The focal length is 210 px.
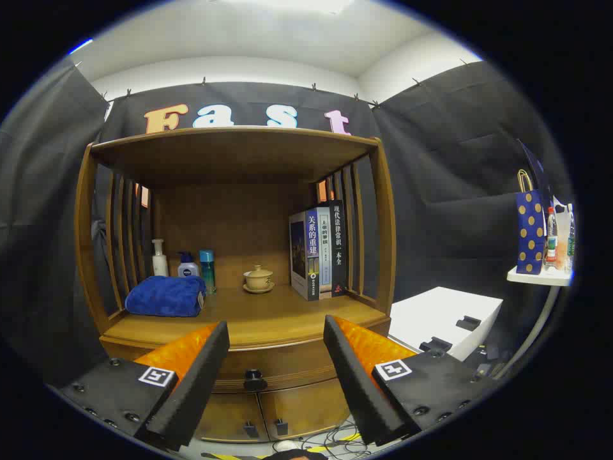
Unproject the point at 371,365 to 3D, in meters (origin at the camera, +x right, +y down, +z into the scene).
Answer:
(0.035, 0.074, 0.078)

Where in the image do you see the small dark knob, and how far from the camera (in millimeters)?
[255, 381], 271 millimeters

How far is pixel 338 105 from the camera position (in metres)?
1.243

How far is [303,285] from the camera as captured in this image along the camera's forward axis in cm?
56.9

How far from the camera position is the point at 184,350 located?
0.085 m

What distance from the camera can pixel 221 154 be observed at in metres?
0.448

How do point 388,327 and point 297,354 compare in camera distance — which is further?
point 388,327

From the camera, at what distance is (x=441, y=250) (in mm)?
1182

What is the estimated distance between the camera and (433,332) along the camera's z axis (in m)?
0.448

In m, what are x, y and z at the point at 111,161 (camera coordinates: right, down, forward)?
(-0.450, -0.202, 0.306)

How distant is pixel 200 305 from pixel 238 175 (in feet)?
1.495

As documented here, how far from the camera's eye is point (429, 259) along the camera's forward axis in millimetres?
1248

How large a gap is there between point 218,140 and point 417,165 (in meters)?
1.405

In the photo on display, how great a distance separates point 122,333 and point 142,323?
2.63 inches

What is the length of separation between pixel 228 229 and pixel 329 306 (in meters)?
0.440

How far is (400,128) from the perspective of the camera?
1.370 metres

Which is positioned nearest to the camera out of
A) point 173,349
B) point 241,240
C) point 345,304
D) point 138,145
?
point 173,349

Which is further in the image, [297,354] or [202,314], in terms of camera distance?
[202,314]
